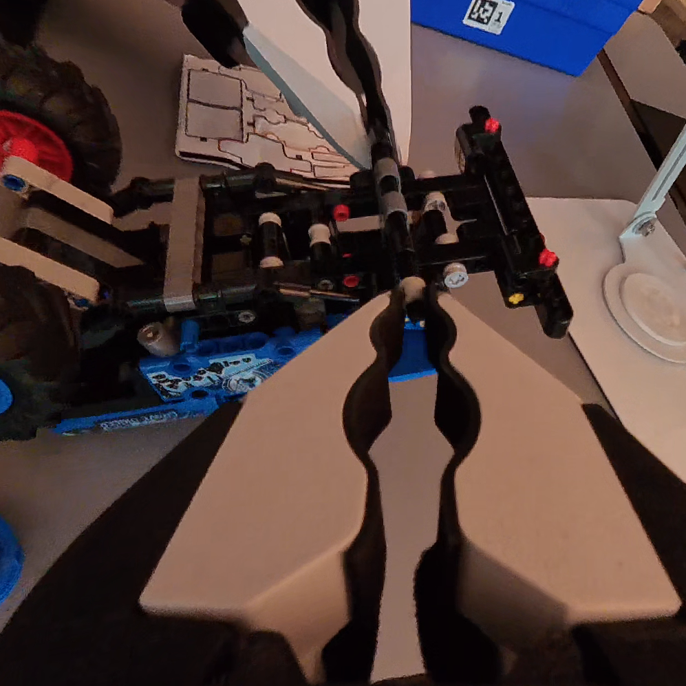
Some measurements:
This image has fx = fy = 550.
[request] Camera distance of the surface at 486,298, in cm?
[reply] The surface at 486,298 sits about 33.4 cm away.
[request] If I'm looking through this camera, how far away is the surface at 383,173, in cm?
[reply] The depth is 17.4 cm.
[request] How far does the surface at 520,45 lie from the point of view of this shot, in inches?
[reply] About 20.7 in.
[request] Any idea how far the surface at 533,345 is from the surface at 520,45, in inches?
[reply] Estimated: 14.2 in.
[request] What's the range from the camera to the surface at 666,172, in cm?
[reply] Roughly 35.0 cm from the viewpoint.
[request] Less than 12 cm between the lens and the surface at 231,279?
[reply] nope
